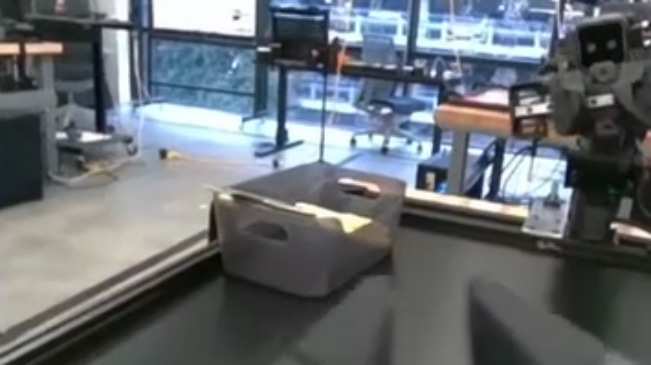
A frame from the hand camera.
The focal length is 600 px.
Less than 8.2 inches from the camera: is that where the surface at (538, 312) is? yep
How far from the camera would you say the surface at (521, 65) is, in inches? The camera is 160.5 inches from the surface at (521, 65).
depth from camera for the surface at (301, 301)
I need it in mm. It's roughly 554 millimeters from the lens.
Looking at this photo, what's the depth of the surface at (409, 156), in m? 4.131 meters, roughly.
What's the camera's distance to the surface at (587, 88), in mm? About 540 millimeters from the camera.
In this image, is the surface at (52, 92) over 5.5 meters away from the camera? nope
